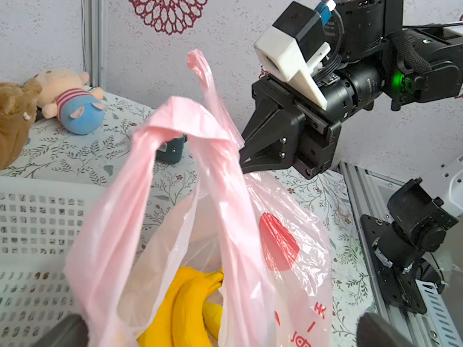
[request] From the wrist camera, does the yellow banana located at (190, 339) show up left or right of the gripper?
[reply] left
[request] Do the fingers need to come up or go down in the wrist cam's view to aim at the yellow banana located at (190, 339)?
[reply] down
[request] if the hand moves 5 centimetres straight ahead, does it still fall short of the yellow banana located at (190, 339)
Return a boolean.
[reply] true
